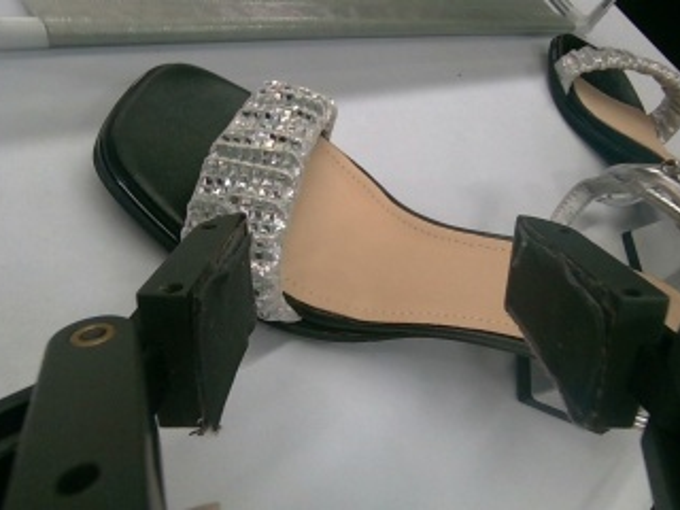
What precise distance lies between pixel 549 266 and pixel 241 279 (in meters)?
0.062

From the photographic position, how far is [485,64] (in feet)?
1.066

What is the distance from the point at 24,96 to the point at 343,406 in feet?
0.532

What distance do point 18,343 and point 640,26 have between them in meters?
0.685

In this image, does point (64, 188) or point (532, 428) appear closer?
point (64, 188)

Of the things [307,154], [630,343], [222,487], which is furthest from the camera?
[307,154]

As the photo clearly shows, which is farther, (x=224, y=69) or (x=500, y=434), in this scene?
(x=224, y=69)

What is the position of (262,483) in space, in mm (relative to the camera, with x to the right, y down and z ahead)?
(-23, 68, 138)

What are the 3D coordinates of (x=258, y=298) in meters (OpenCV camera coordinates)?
(-0.025, 0.014, 0.144)

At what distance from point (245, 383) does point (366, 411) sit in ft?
0.144

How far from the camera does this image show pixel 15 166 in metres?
0.157

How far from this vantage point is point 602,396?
77mm

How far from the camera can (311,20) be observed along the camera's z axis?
25.6cm

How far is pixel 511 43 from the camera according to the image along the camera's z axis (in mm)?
359

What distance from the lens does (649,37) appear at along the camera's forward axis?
0.545 m

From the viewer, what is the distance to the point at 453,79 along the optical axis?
0.972 ft

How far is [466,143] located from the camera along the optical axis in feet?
0.876

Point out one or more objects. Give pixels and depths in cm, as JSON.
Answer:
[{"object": "silver ankle strap", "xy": [668, 192], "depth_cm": 16.9}]
